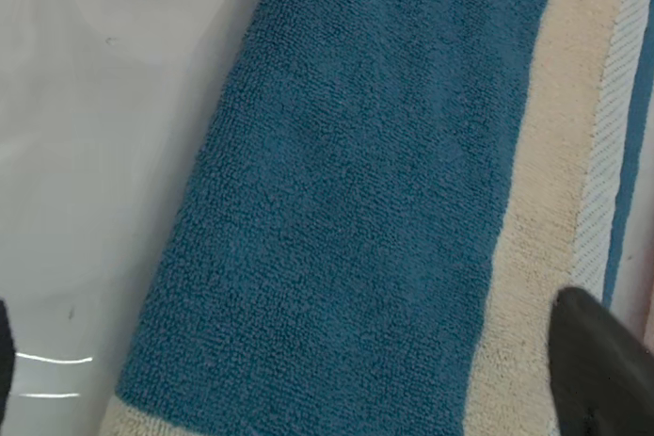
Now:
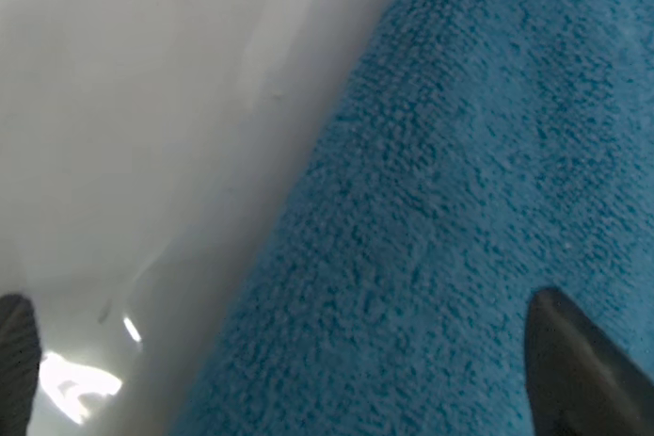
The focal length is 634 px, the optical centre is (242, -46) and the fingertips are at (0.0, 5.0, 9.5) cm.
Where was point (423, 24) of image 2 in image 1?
[222, 124]
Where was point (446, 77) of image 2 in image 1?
[237, 149]
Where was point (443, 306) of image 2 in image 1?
[257, 273]
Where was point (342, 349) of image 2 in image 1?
[194, 302]
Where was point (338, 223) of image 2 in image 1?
[189, 239]
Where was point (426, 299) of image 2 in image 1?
[245, 270]
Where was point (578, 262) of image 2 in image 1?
[349, 237]
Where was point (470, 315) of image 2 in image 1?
[274, 275]
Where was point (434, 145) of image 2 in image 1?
[234, 186]
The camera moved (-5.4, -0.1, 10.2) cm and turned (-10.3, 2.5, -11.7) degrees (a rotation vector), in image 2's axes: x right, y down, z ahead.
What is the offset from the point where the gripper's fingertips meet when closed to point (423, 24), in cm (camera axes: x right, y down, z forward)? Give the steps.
Same point in image 1: (222, 124)
Lens distortion: small
Without the rotation = (222, 124) rotated by (10.3, -2.5, 11.7) degrees = (174, -3)
Parallax in x = 174 - 423 = -249 px
Pixels from centre = 174 - 242 = -68 px
Depth = (focal length * move right - pixels from centre * move ahead) / parallax = (634 * (-5.4) - (-68) * 10.2) / (-249) = (-3423.6 - (-693.6)) / (-249) = -2730 / (-249) = 11.0 cm
Right of the camera = (x - centre x) * depth / focal length = (423 - 242) * 11.0 / 634 = 3.1 cm
Down from the camera = (y - centre y) * depth / focal length = (24 - (-46)) * 11.0 / 634 = 1.2 cm
Offset = (right, down, depth) - fingertips = (3.1, 1.2, 11.0) - (0.0, 5.0, 9.5) = (3.1, -3.8, 1.5) cm
If I closed now, would that point be between the fingertips? no
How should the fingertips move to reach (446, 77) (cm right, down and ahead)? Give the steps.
Same point in image 1: (237, 149)
Lens distortion: small
Without the rotation = (237, 149) rotated by (10.3, -2.5, 11.7) degrees = (183, 23)
Parallax in x = 183 - 446 = -263 px
Pixels from centre = 183 - 242 = -59 px
Depth = (focal length * move right - pixels from centre * move ahead) / parallax = (634 * (-5.4) - (-59) * 10.2) / (-263) = (-3423.6 - (-601.8)) / (-263) = -2821.8 / (-263) = 10.7 cm
Right of the camera ~ 3.4 cm
Down from the camera ~ 1.9 cm
Offset = (right, down, depth) - fingertips = (3.4, 1.9, 10.7) - (0.0, 5.0, 9.5) = (3.4, -3.1, 1.2) cm
If I closed now, would that point be between the fingertips? no
